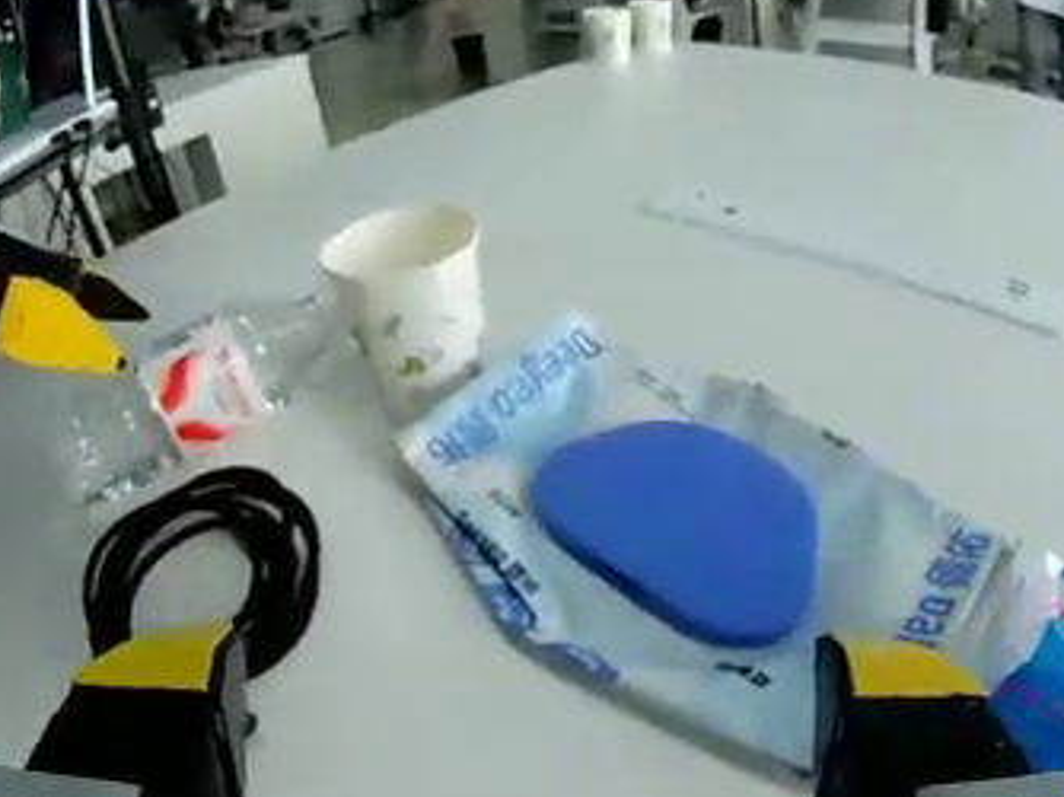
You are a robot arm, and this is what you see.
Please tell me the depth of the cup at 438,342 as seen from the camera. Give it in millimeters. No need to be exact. 270
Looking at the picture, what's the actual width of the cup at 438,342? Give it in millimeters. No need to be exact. 57
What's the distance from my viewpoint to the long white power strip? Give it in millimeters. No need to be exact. 297
